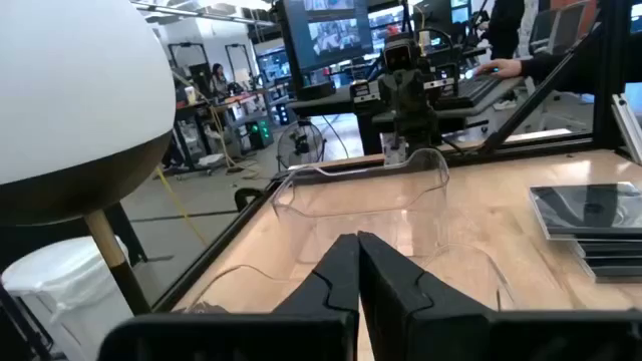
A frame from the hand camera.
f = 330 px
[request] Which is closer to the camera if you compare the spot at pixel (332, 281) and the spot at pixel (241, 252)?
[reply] the spot at pixel (332, 281)
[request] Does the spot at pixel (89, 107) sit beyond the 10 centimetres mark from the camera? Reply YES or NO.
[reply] YES
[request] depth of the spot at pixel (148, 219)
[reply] 331 centimetres
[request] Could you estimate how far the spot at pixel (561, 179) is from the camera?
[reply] 55 centimetres
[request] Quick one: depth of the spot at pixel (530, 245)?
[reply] 41 centimetres
